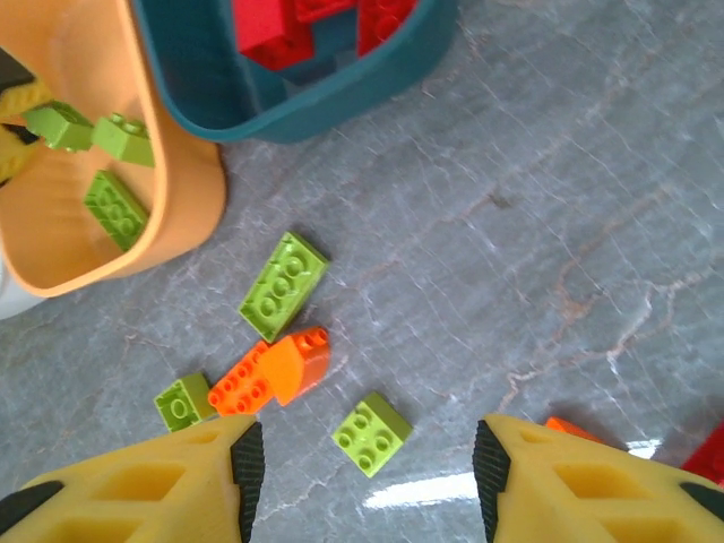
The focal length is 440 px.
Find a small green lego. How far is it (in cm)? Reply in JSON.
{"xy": [371, 433], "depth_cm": 24.2}
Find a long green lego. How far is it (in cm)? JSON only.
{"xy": [283, 285], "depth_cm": 27.4}
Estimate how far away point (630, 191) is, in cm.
20.3
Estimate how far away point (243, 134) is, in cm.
20.9
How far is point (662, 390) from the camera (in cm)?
20.1
